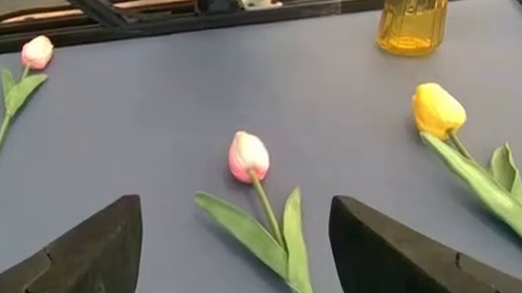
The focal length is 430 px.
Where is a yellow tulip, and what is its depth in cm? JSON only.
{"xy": [438, 112], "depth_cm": 33.4}
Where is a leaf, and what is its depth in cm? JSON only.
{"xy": [238, 222], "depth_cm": 28.3}
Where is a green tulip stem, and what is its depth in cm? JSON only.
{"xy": [253, 175], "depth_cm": 31.8}
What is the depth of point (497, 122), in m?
0.359
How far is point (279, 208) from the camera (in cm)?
30.9
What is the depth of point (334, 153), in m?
0.351
